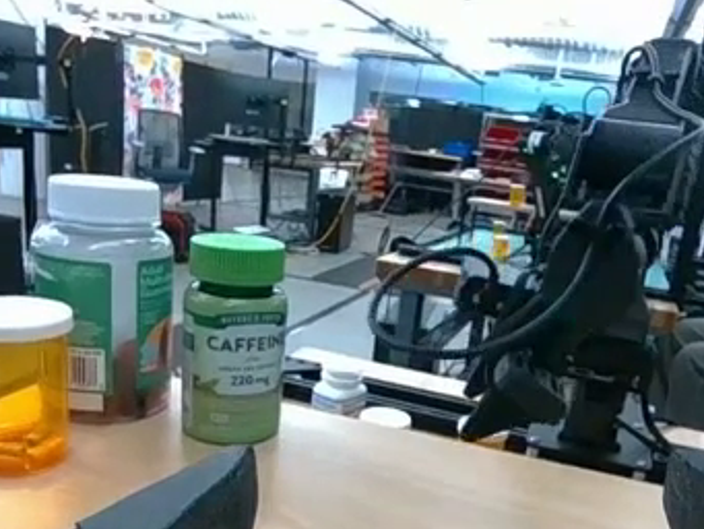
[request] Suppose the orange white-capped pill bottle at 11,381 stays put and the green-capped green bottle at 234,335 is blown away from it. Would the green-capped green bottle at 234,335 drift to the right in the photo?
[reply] yes
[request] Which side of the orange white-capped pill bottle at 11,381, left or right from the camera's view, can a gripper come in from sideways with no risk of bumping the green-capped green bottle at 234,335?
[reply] left
